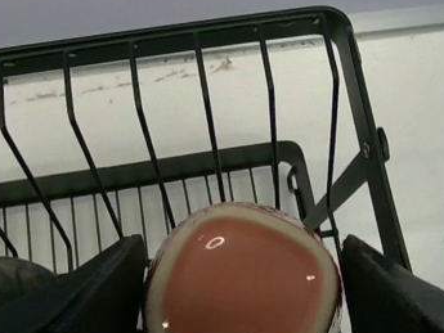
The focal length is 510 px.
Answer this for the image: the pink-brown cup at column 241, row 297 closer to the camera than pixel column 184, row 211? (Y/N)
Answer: Y
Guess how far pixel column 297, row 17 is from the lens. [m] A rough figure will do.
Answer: Approximately 0.18 m.
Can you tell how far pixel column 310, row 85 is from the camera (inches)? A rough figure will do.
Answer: Its depth is about 18 in.
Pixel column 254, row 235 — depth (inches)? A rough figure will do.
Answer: I'd estimate 5 in.
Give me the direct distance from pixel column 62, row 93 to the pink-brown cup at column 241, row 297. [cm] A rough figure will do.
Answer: I'd say 37 cm.
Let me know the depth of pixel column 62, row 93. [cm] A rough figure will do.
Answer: Somewhere near 45 cm.
